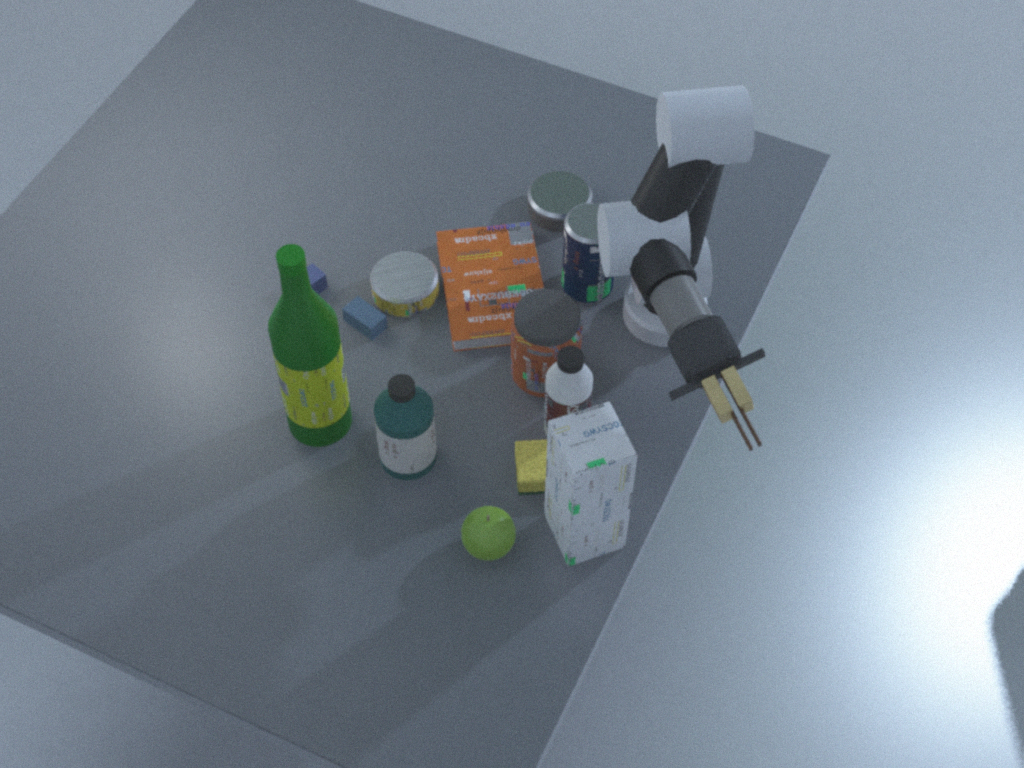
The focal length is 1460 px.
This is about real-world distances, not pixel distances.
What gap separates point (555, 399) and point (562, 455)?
166 mm

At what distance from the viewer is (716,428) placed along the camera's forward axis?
2.46 metres

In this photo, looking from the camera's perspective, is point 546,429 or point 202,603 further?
point 546,429

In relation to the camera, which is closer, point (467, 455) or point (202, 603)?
point (202, 603)

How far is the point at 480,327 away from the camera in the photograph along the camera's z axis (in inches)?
70.72

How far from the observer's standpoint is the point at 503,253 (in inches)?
73.47

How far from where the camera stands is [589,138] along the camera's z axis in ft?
6.62

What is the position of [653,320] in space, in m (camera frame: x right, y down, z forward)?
(0.173, -0.078, 1.787)

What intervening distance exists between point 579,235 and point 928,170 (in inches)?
51.42

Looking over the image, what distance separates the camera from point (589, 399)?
1.67 metres

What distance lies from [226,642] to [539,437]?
0.43m

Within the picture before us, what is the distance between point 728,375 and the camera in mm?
1448

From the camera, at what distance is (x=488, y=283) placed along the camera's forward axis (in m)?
1.84

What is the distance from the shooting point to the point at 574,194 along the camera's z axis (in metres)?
1.91

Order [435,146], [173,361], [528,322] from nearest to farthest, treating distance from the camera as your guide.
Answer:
1. [528,322]
2. [173,361]
3. [435,146]

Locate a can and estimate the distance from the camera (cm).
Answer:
(583, 257), 177.1 cm

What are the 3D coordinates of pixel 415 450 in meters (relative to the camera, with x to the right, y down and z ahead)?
(-0.109, 0.075, 1.645)

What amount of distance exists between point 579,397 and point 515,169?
46.0 centimetres
